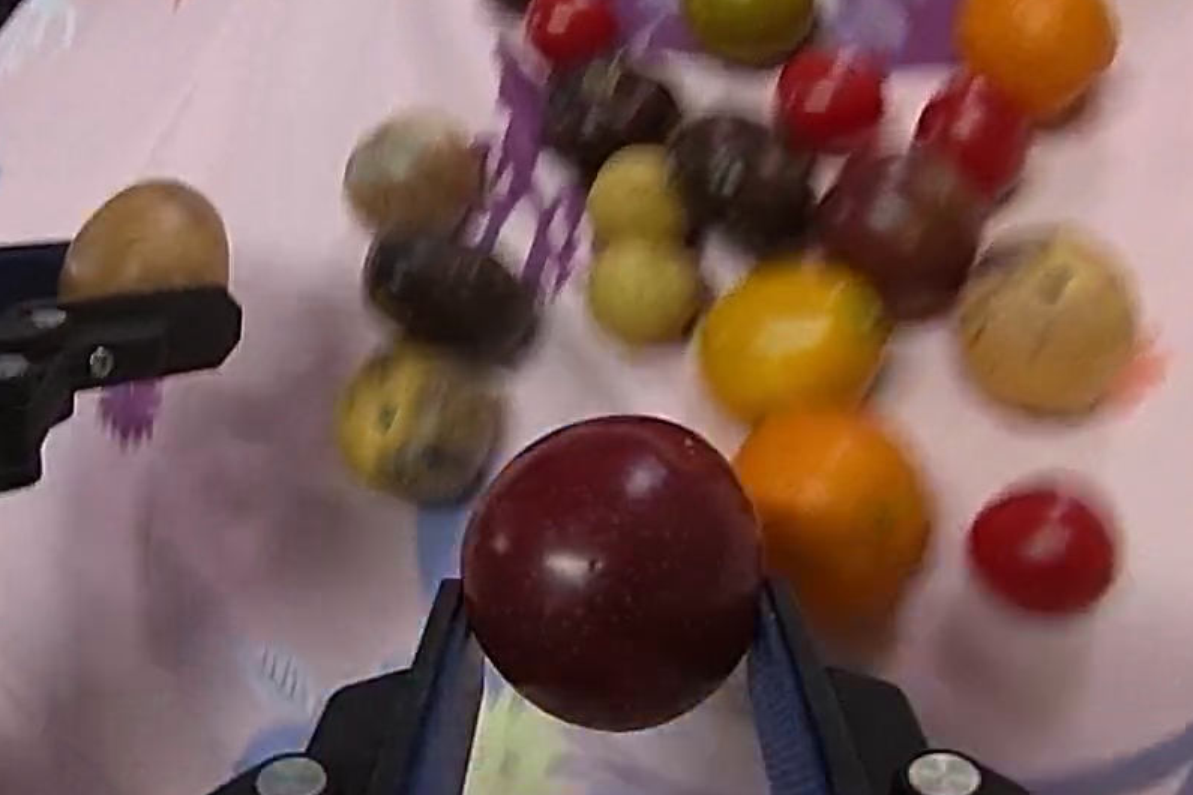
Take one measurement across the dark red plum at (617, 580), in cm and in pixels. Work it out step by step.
True span ≈ 4.0 cm
Endpoints: (550, 433), (679, 716)
Span in the image = √((679 - 550)² + (716 - 433)²) = 311 px
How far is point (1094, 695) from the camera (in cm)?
16.6
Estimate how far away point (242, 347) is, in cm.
27.5
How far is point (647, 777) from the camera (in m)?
0.185
